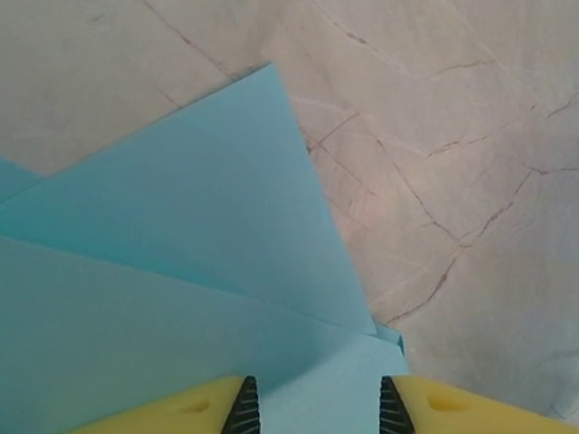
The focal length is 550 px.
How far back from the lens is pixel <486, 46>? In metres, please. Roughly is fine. ~0.13 metres
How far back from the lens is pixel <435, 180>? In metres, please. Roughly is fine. ~0.12 metres
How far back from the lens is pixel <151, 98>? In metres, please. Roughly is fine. ~0.08 metres
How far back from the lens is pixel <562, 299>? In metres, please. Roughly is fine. ~0.18 metres
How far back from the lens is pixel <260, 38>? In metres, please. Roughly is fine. ~0.09 metres
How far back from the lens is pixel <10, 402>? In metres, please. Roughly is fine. ~0.07 metres
